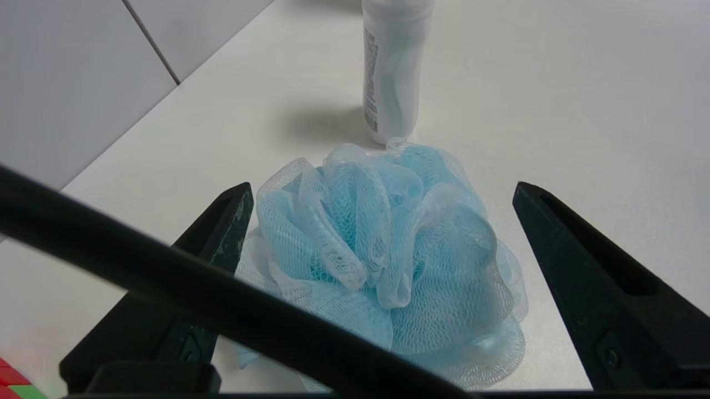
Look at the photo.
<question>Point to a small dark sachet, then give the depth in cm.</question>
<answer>I can't see the small dark sachet here.</answer>
